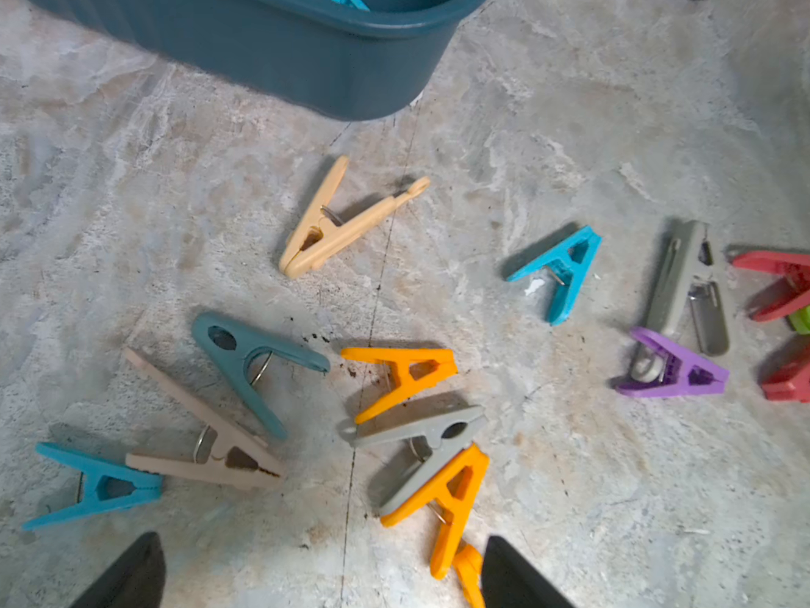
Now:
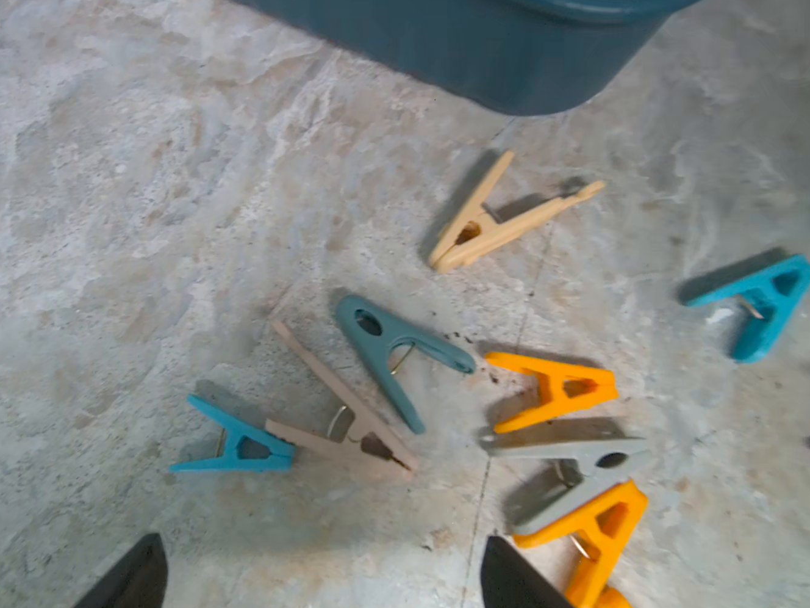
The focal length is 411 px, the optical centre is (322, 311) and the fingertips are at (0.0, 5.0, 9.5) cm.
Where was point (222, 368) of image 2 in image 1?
[77, 407]
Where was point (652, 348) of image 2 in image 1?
[484, 323]
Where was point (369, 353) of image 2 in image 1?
[226, 369]
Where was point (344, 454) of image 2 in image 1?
[211, 473]
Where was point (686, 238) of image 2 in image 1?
[503, 221]
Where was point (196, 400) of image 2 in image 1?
[48, 447]
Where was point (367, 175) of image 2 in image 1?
[214, 189]
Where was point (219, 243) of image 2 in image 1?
[61, 275]
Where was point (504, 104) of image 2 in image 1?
[336, 112]
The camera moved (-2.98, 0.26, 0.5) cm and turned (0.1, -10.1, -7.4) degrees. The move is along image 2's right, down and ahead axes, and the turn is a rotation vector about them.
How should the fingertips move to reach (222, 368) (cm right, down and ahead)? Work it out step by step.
Same point in image 1: (77, 407)
Lens distortion: small
Without the rotation = (77, 407) rotated by (-0.1, 10.1, 7.4) degrees = (157, 374)
Parallax in x = 157 - 222 = -65 px
Pixels from centre = 157 - 322 = -165 px
Depth = (focal length * move right - pixels from centre * move ahead) / parallax = (411 * (-2.98) - (-165) * 0.5) / (-65) = (-1224.78 - (-82.5)) / (-65) = -1142.28 / (-65) = 17.6 cm
Right of the camera ≈ -4.3 cm
Down from the camera ≈ 2.2 cm
Offset = (right, down, depth) - fingertips = (-4.3, 2.2, 17.6) - (0.0, 5.0, 9.5) = (-4.3, -2.8, 8.1) cm
Would the fingertips close on that exact spot? no
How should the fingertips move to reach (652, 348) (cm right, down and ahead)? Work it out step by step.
Same point in image 1: (484, 323)
Lens distortion: small
Without the rotation = (484, 323) rotated by (-0.1, 10.1, 7.4) degrees = (571, 352)
Parallax in x = 571 - 652 = -81 px
Pixels from centre = 571 - 322 = 249 px
Depth = (focal length * move right - pixels from centre * move ahead) / parallax = (411 * (-2.98) - 249 * 0.5) / (-81) = (-1224.78 - 124.5) / (-81) = -1349.28 / (-81) = 16.7 cm
Right of the camera = (x - centre x) * depth / focal length = (652 - 322) * 16.7 / 411 = 13.4 cm
Down from the camera = (y - centre y) * depth / focal length = (348 - 311) * 16.7 / 411 = 1.5 cm
Offset = (right, down, depth) - fingertips = (13.4, 1.5, 16.7) - (0.0, 5.0, 9.5) = (13.4, -3.5, 7.2) cm
Would the fingertips close on that exact spot? no
